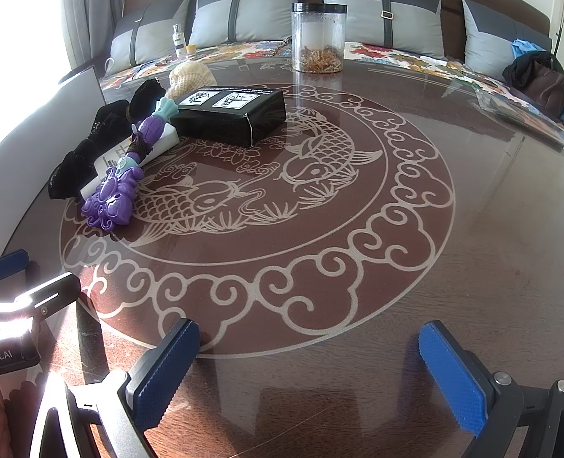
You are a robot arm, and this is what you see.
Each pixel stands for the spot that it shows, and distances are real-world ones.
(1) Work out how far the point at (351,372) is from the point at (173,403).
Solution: Just about 8.4 cm.
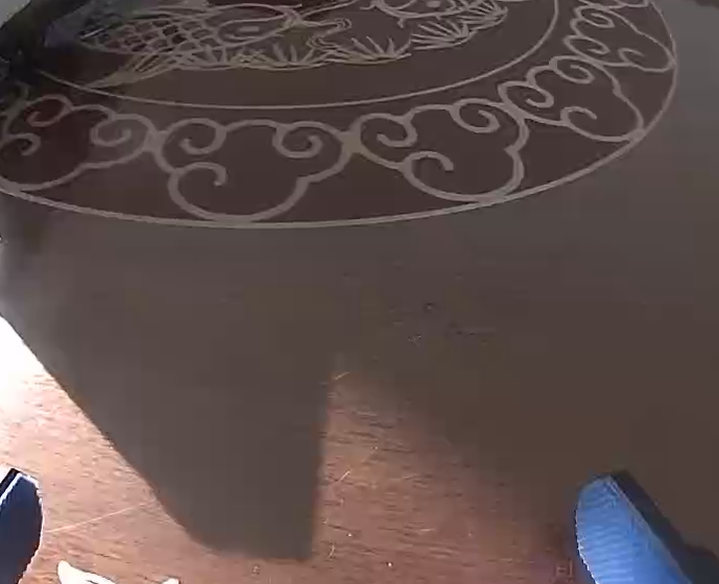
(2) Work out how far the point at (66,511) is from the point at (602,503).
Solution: Just about 10.5 cm.
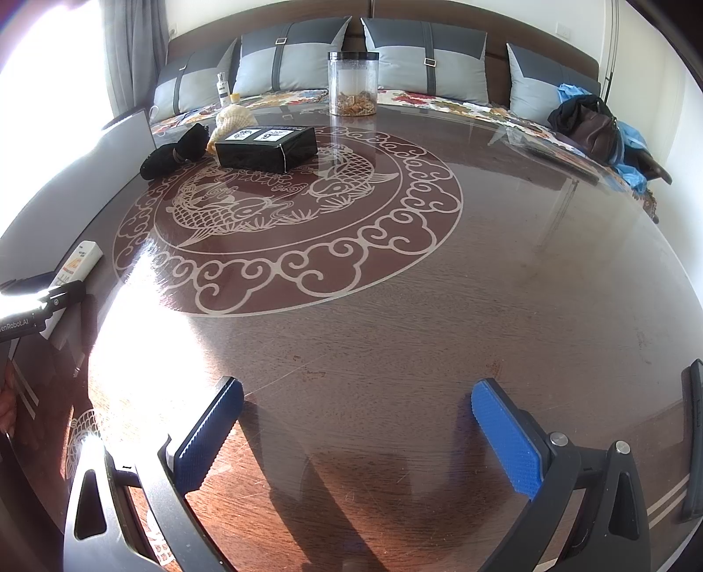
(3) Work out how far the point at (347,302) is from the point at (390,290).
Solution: Just about 2.5 cm.
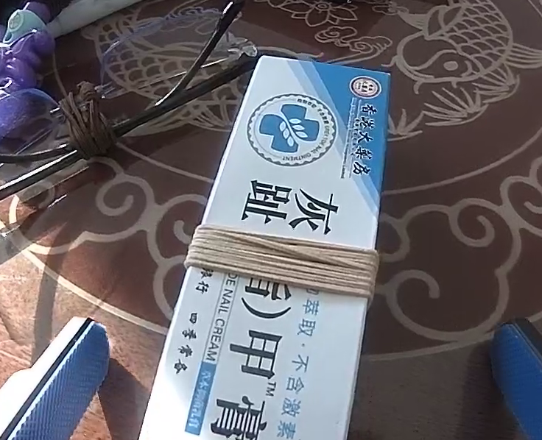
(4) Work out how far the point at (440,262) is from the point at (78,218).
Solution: Just about 11.5 cm.
